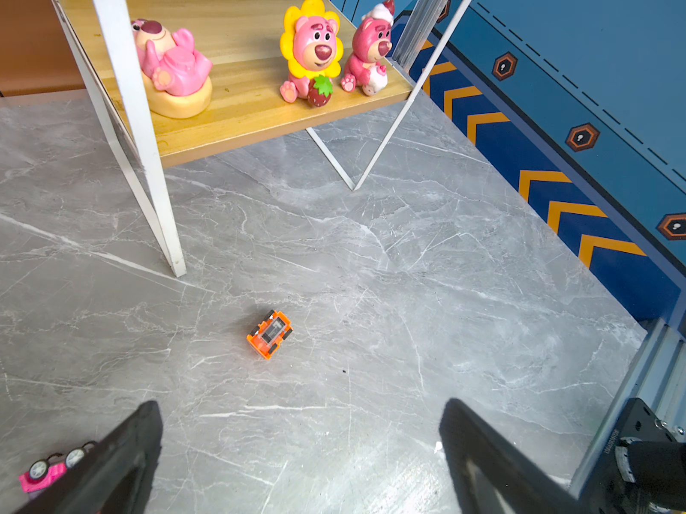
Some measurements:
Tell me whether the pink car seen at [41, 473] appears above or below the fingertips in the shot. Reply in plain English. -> In the shot, the pink car seen at [41, 473] is below the fingertips.
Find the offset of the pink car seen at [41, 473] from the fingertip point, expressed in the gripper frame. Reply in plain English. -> In the tool frame, the pink car seen at [41, 473] is offset from the fingertips by 18.4 centimeters left, 13.5 centimeters down and 5.7 centimeters forward.
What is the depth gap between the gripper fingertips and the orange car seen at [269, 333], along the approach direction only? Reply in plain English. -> Along where the gripper points, the separation between its tips and the orange car seen at [269, 333] is 16.4 centimeters.
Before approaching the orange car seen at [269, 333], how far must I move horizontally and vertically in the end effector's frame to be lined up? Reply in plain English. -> The alignment correction needed for the orange car seen at [269, 333] in the tool frame is 3.2 centimeters left and 11.1 centimeters down.
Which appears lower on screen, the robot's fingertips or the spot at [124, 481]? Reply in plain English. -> The spot at [124, 481] is lower in the photo.
